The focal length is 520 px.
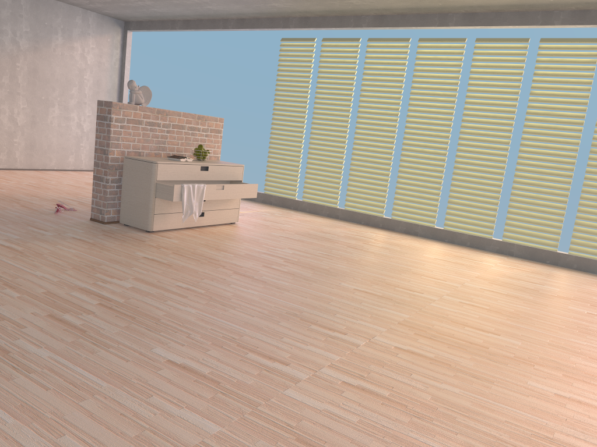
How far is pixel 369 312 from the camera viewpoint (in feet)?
9.87

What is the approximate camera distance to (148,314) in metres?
2.55

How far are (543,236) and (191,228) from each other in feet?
11.6

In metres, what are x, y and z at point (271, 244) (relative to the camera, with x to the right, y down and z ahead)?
(-0.24, 0.18, 4.55)

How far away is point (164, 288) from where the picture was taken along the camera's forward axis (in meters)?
2.98

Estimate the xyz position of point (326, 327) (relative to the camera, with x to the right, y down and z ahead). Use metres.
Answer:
(0.15, 0.54, 2.68)

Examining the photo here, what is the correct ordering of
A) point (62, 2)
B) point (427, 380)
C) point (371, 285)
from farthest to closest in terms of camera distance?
point (62, 2) → point (371, 285) → point (427, 380)

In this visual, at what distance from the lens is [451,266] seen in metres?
4.56

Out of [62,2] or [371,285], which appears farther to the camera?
[62,2]

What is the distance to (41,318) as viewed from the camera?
235 cm

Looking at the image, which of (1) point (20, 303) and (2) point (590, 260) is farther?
(2) point (590, 260)

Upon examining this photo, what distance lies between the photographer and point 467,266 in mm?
4644

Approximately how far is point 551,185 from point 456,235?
108cm

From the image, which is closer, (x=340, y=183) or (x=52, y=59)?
(x=340, y=183)

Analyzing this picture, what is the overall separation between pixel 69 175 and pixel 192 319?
19.3ft

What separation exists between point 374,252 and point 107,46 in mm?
6031

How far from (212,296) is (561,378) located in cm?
182

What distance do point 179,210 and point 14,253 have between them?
154 centimetres

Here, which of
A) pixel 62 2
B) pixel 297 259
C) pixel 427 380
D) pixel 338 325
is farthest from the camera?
pixel 62 2

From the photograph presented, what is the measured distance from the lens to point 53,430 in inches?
60.6

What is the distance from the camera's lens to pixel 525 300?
12.2ft

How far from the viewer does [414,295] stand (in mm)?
3484

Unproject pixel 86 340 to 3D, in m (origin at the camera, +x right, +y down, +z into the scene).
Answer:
(-0.89, 0.49, 2.17)
